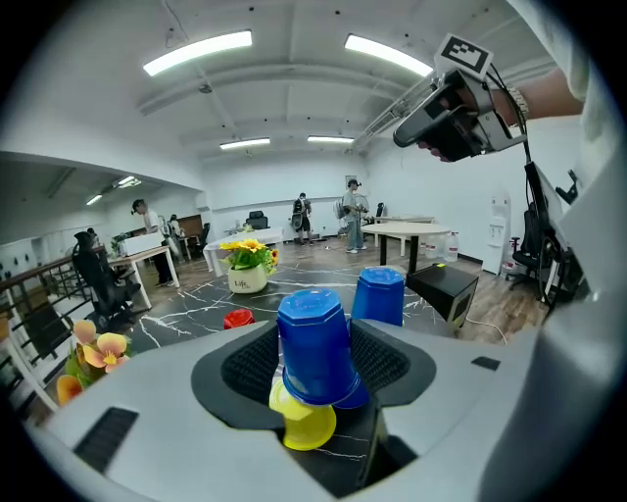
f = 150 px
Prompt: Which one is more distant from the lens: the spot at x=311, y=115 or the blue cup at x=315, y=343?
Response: the spot at x=311, y=115

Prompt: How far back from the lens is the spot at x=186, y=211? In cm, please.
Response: 414.5 centimeters

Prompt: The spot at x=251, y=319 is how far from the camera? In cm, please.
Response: 21.1 centimeters

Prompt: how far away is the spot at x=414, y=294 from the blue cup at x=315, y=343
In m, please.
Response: 0.392 meters

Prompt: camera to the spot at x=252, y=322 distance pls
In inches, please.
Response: 8.3 inches

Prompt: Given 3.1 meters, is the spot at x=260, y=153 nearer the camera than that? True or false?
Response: false

